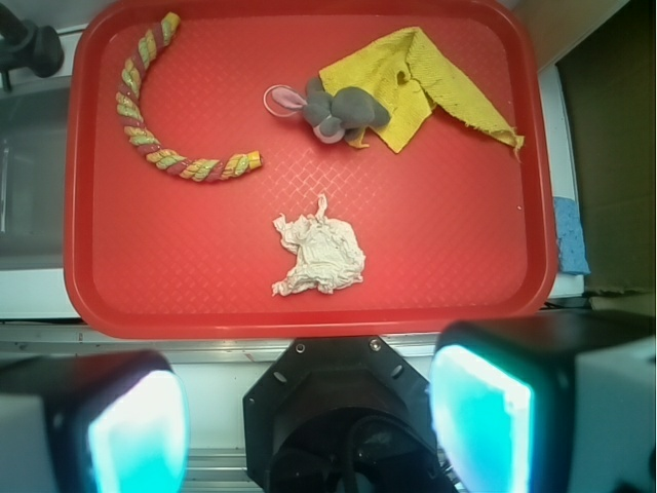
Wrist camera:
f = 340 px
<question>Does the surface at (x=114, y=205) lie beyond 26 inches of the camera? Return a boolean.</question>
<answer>False</answer>
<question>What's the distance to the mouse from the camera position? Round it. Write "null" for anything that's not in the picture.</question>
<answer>10 inches.</answer>
